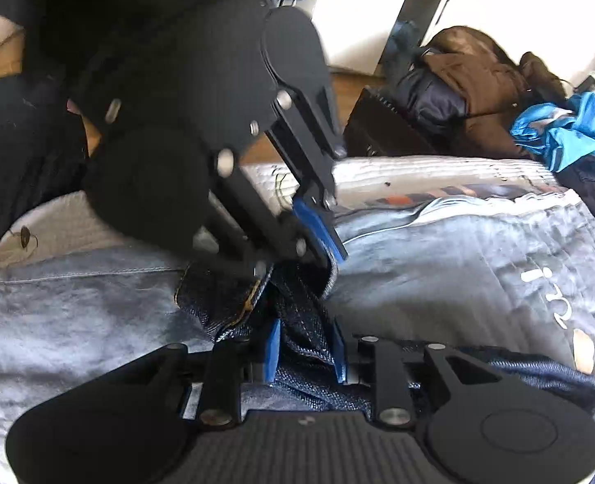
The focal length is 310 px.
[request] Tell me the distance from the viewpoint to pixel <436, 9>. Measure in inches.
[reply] Depth: 43 in.
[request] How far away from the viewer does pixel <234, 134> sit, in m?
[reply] Close to 0.11 m.
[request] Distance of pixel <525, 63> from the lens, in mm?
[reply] About 585 mm.
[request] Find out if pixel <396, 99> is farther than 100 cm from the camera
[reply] No
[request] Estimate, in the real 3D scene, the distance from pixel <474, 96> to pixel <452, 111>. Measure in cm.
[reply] Around 7 cm.
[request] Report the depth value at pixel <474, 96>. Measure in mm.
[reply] I'd say 606 mm.
